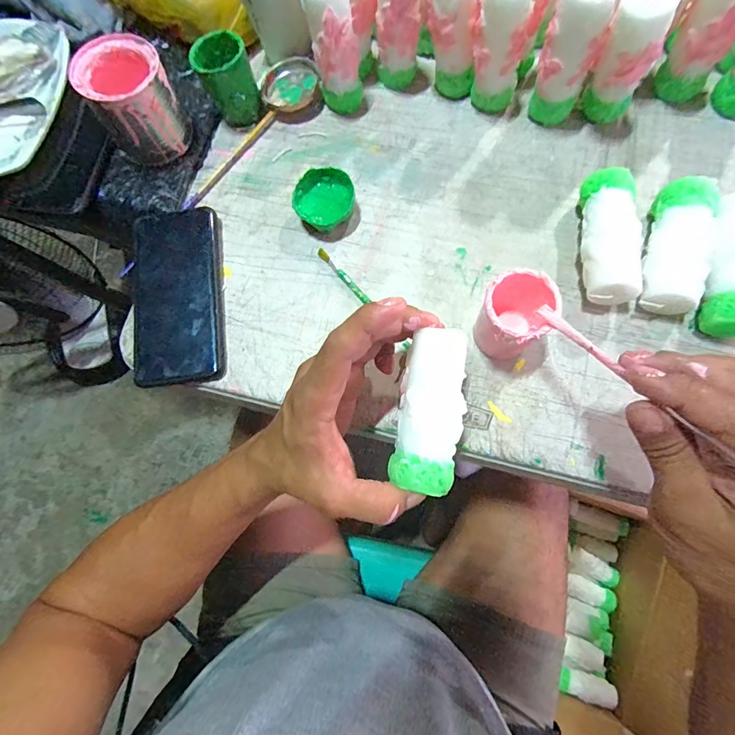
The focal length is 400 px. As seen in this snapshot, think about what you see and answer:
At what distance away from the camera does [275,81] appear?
406 millimetres

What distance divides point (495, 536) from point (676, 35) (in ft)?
1.736

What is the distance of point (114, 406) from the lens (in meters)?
1.129

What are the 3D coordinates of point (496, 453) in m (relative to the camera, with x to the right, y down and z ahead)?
(0.101, 0.067, 0.310)

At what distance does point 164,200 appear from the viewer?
15.03 inches

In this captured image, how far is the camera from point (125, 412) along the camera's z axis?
3.708 feet

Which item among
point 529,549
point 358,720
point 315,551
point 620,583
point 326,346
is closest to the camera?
point 326,346

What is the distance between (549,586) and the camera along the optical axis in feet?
1.508

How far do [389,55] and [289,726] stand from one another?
0.537m

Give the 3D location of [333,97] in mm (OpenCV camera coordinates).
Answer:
(-34, -268, 393)

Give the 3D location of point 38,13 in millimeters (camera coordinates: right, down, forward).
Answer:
(-347, -374, 419)

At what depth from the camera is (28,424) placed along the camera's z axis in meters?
1.168

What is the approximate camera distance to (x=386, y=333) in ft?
0.847

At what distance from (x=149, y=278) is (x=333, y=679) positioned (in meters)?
0.359

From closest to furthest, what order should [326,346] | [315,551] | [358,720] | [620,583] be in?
[326,346]
[358,720]
[315,551]
[620,583]

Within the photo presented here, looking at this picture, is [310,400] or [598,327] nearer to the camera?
[310,400]

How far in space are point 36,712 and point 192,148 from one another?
45.9 cm

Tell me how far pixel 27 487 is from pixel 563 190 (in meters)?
1.518

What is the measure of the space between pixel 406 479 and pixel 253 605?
362mm

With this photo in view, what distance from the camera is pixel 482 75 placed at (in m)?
0.355

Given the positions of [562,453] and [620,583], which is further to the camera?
[620,583]

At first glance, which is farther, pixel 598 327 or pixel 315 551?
pixel 315 551

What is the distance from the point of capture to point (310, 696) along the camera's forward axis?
26.8 cm
